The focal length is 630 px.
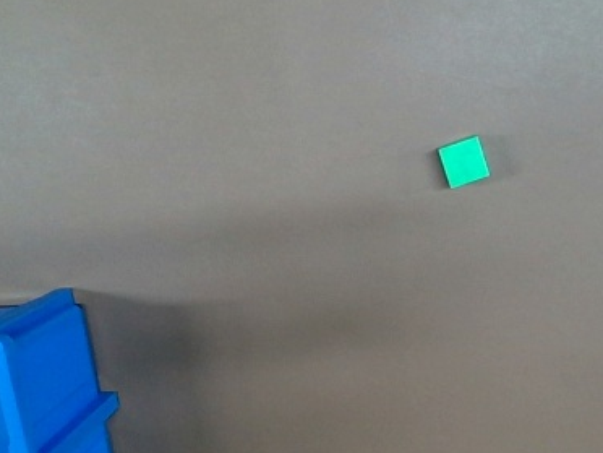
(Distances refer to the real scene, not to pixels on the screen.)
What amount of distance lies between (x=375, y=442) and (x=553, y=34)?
417mm

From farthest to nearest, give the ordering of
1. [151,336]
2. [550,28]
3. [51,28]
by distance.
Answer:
[151,336] → [51,28] → [550,28]

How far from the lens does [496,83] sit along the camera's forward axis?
531 millimetres

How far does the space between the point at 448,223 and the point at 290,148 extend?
0.518 ft

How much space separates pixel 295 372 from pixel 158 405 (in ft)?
0.51

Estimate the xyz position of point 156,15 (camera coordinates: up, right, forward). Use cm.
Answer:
(18.4, -12.5, 58.6)

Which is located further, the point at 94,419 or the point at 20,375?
the point at 94,419

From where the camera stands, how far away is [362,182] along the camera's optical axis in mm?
574

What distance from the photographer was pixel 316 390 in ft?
2.04

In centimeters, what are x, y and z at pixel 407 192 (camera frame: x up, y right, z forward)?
(3.0, 9.6, 56.6)

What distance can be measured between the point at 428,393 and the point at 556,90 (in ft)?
1.00

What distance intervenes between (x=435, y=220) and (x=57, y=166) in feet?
1.19

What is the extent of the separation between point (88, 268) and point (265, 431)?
0.793 feet

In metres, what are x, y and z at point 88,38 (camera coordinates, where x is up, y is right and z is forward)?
(0.167, -0.189, 0.604)

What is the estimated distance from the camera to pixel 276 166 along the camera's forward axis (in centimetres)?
58.8

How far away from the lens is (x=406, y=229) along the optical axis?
573mm

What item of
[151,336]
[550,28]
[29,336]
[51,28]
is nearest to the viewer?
[550,28]

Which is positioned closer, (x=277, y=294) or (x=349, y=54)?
(x=349, y=54)

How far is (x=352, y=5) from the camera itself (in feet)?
1.79

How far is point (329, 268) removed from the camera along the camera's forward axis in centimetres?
59.6

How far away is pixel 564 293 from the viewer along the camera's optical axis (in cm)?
55.1

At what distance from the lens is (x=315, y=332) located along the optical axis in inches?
24.08

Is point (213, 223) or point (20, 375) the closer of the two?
point (20, 375)
